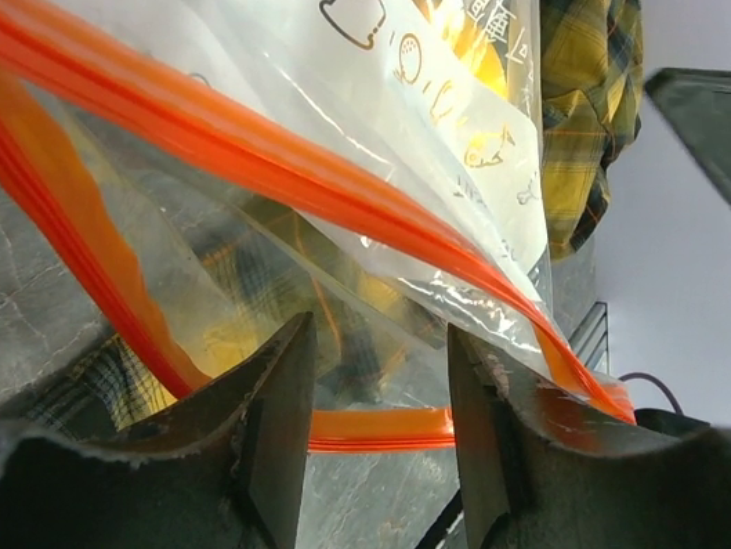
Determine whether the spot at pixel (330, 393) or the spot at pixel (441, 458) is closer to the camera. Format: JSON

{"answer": "spot at pixel (330, 393)"}

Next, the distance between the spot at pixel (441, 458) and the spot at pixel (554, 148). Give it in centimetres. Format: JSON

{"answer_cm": 26.2}

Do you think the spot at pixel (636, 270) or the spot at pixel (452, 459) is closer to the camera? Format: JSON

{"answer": "spot at pixel (452, 459)"}

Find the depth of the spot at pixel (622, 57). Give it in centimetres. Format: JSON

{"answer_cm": 52.2}

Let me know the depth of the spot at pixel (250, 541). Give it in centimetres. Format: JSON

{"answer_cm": 7.8}

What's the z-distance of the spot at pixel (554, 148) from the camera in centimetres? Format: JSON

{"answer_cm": 43.8}

